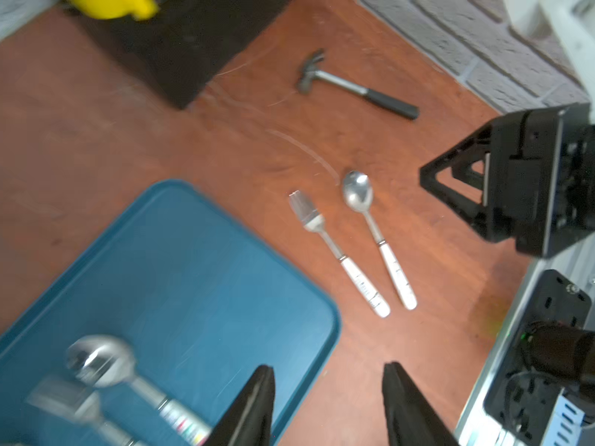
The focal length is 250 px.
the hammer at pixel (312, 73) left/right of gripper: left
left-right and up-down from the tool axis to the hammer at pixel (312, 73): 2.7 centimetres to the left; 10.7 centimetres up
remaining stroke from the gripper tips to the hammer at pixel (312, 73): 33.3 centimetres
